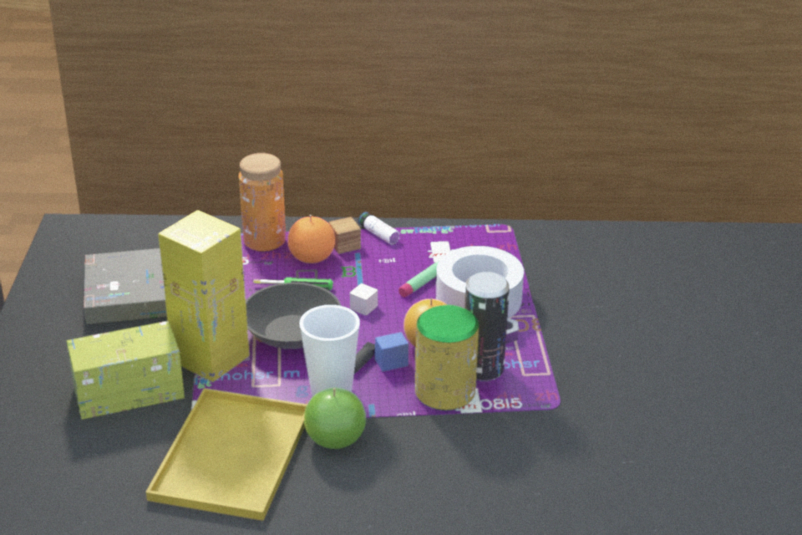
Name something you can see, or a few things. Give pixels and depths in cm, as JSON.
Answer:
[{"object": "block", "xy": [363, 299], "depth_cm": 175.6}, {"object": "can", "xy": [446, 357], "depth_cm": 155.6}]

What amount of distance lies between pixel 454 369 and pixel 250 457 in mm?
260

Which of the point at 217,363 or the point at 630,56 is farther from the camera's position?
the point at 630,56

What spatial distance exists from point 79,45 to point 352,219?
538 mm

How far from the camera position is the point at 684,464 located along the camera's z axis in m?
1.531

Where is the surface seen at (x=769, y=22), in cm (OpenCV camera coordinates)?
(56.4, -37.6, 203.3)

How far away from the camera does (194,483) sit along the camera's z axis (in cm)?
149.2

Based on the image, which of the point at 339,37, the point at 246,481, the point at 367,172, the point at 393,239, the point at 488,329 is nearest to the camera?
the point at 246,481

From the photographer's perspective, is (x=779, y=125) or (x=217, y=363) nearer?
(x=217, y=363)

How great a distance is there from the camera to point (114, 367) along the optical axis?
1564 mm

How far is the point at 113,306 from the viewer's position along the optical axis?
68.41 inches

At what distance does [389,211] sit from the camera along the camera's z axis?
87.77 inches

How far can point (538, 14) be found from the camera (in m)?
2.030

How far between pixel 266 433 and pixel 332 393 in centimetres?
10.1

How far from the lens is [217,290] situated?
1590mm

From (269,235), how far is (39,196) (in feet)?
6.595

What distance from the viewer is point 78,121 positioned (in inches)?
84.33

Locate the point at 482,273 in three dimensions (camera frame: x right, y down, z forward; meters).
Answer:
(0.099, 0.008, 1.613)
